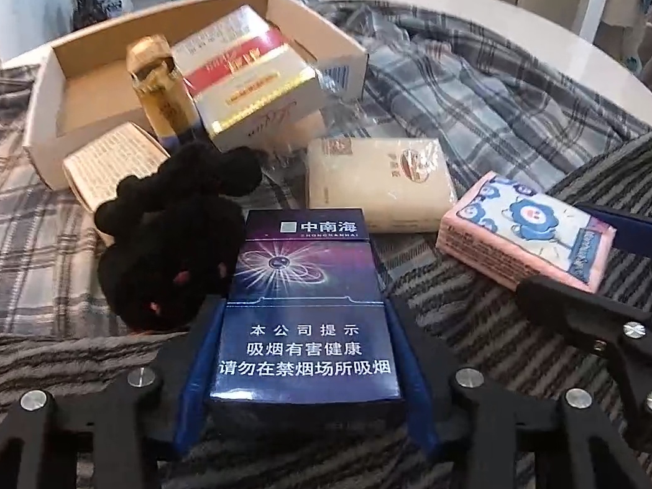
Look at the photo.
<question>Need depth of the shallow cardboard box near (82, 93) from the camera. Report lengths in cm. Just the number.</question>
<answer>29.5</answer>
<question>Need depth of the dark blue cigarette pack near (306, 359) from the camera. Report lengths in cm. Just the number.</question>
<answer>9.5</answer>
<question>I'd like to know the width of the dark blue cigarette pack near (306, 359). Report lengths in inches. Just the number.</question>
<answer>1.9</answer>
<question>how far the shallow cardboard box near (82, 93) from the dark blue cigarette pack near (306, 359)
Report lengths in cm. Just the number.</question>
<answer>32.0</answer>
